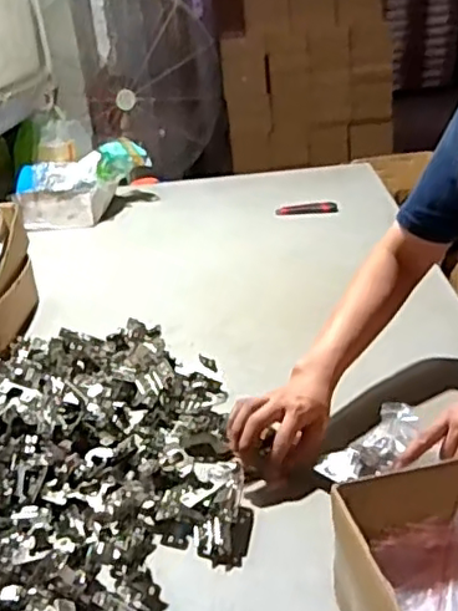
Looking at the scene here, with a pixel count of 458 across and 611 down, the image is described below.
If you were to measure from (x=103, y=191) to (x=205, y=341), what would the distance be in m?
0.826

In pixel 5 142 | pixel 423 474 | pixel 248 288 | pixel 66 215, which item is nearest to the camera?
pixel 423 474

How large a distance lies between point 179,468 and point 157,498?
4.4 cm

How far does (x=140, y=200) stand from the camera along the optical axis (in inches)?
80.60

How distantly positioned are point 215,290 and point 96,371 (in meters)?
0.431

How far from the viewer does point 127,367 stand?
3.467ft

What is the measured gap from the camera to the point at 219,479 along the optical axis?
81.2 centimetres

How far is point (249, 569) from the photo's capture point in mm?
733

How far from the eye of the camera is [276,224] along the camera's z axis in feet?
5.763

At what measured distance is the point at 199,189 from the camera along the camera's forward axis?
2.070m

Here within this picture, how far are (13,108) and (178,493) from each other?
1464 mm

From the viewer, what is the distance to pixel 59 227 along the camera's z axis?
1.878m

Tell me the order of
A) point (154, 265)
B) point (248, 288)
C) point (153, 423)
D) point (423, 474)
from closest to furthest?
point (423, 474) → point (153, 423) → point (248, 288) → point (154, 265)

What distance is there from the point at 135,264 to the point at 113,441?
75.6 cm

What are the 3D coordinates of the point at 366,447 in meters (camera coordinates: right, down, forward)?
(0.164, 0.170, 0.867)

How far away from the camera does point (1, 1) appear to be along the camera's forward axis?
74.65 inches

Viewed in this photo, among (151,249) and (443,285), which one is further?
(151,249)

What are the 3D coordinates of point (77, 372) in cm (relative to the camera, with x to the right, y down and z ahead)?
(-21.9, 9.7, 103.6)

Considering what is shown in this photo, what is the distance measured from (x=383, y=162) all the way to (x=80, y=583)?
195.1 cm

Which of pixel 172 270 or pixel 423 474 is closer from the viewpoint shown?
pixel 423 474

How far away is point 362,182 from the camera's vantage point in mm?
1974

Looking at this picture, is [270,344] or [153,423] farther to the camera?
[270,344]

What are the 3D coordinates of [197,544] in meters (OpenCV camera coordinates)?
(-0.034, 0.257, 0.767)
